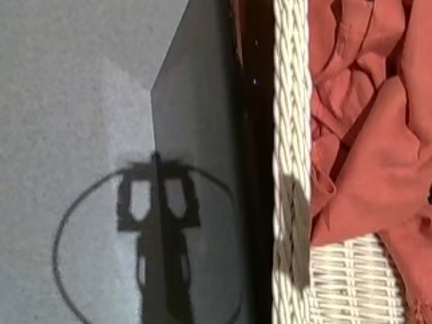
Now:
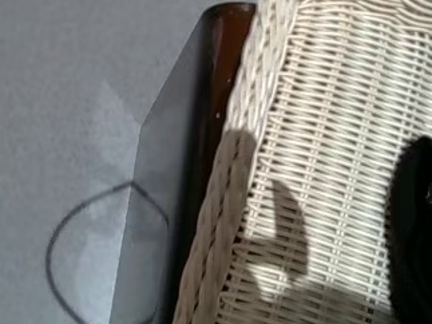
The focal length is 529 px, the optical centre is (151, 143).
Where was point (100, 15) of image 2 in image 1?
out of view
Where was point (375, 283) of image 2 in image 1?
hidden
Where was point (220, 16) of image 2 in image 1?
out of view
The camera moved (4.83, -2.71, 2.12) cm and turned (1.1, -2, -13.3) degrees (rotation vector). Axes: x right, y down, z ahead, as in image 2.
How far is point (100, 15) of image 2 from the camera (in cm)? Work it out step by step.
In image 1: out of view, so can't triangulate
Estimated depth ≈ 67.8 cm
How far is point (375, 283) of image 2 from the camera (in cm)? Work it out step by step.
In image 1: hidden, so can't triangulate
Estimated depth ≈ 28.2 cm
